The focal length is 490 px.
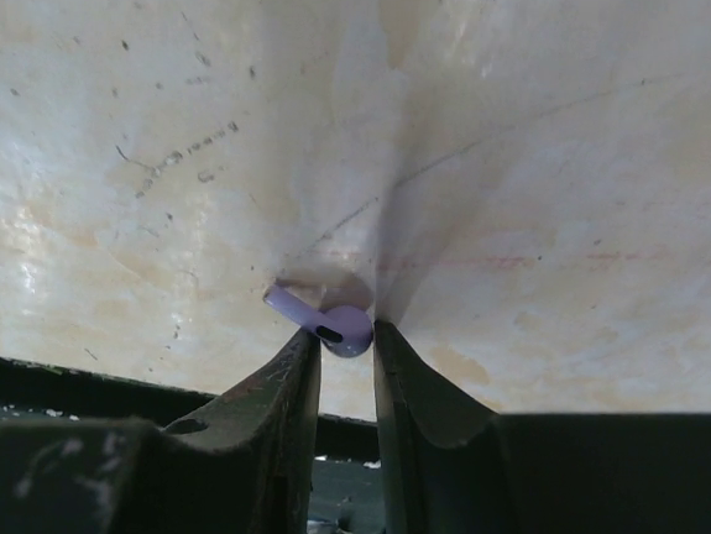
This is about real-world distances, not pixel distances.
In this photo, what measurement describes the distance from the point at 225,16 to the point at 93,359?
0.122 meters

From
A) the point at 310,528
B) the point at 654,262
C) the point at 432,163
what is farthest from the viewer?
the point at 310,528

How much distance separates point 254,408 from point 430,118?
0.066 m

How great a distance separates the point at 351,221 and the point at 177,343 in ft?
0.242

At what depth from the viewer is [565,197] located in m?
0.114

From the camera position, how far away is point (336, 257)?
0.128 meters

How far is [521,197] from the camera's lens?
0.114 meters

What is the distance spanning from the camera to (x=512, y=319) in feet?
0.477

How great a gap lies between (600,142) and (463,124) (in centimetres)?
3.1

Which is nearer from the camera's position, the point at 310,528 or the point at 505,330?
the point at 505,330

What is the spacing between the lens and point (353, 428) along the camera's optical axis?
203 millimetres

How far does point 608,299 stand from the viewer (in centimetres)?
14.0

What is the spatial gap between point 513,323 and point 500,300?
12mm

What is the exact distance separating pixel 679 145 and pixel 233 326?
0.125m

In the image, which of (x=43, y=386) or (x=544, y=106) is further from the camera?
(x=43, y=386)

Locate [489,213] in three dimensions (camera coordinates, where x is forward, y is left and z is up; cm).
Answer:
(11.8, -3.3, 1.3)

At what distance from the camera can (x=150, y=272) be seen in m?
0.132

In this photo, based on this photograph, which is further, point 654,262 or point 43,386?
point 43,386

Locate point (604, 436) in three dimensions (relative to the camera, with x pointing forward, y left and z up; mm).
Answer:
(33, -17, -12)

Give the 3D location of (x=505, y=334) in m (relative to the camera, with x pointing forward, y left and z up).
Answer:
(0.151, -0.047, -0.021)

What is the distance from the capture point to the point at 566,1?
8.5 centimetres

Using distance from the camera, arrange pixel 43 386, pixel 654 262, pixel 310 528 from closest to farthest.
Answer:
pixel 654 262 < pixel 43 386 < pixel 310 528

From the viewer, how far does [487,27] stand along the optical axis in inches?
3.46
